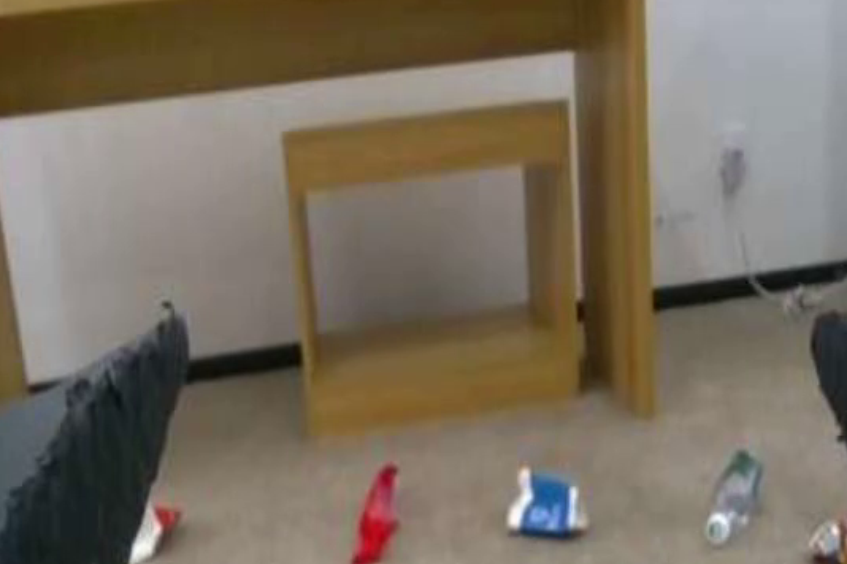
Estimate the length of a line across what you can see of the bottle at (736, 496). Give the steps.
Physical size ≈ 13.8 cm
Opposite edges: (721, 544), (751, 455)
Size in the image = √((751 − 721)² + (544 − 455)²) = 94 px
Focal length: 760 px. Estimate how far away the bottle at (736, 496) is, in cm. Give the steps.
Distance = focal length × physical size ÷ size in the image = 760 × 13.8 ÷ 94 = 111.6 cm
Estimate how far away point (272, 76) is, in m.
1.636
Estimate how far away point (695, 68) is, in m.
2.037
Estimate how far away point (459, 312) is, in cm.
205.1
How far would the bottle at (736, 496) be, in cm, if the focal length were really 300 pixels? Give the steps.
Distance = focal length × physical size ÷ size in the image = 300 × 13.8 ÷ 94 = 44.0 cm
